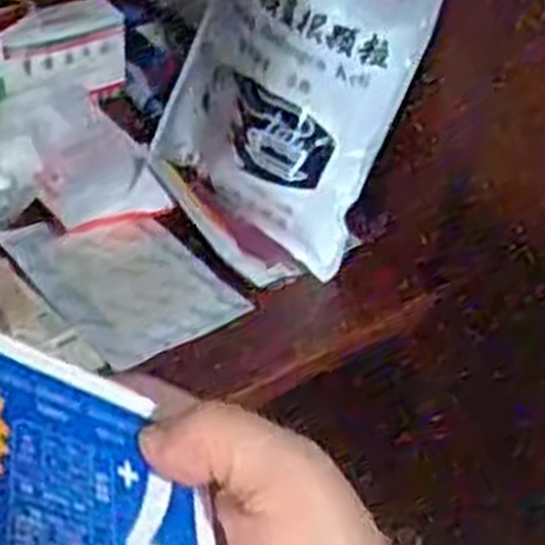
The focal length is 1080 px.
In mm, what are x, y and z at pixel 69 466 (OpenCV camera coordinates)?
(-51, 49, 269)

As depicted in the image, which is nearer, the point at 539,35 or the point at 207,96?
the point at 539,35

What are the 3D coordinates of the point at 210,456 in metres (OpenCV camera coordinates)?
(-0.017, 0.049, 0.283)

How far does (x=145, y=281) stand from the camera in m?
0.66

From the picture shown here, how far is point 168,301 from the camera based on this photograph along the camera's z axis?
641 mm

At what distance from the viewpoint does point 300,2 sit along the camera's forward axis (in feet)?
2.14

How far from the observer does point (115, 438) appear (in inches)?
11.28

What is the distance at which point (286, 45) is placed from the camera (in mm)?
659

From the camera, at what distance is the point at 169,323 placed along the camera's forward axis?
0.63 meters

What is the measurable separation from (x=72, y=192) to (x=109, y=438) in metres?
0.42

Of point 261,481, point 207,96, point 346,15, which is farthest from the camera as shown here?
point 207,96

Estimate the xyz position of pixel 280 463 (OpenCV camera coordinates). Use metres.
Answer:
(0.002, 0.050, 0.280)

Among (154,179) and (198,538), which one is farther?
(154,179)

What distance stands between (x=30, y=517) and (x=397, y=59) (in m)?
0.45

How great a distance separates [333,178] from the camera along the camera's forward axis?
67.1 centimetres

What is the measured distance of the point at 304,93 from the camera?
2.172 feet

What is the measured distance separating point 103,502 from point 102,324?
0.36m

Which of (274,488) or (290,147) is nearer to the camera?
(274,488)

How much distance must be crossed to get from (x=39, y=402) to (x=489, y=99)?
0.41m

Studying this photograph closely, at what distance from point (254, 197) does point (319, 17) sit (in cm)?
12.3

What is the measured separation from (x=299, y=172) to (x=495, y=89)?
0.13 meters

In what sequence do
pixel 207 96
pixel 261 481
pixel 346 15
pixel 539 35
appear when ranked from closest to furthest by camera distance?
pixel 261 481 < pixel 539 35 < pixel 346 15 < pixel 207 96

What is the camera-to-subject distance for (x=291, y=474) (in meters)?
0.28
